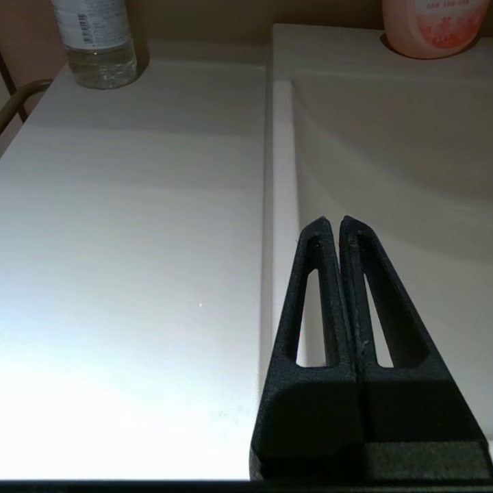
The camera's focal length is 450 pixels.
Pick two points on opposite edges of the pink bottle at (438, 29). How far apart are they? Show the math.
True size: about 9.3 cm
Opposite edges: (385, 29), (478, 29)
Apparent size = 478 - 385 = 93 px
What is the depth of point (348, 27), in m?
0.48
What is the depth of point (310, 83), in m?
0.40
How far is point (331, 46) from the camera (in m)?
0.44
